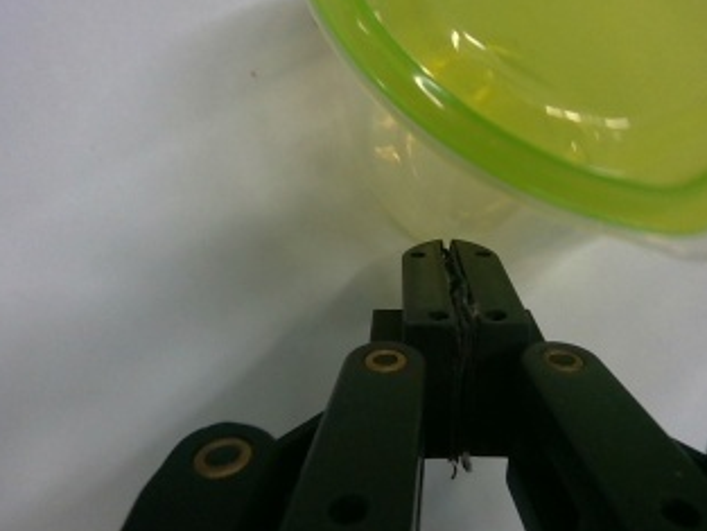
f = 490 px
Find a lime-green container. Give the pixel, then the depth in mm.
(597, 96), 155 mm
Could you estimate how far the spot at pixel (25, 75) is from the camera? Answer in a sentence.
Its depth is about 136 mm.
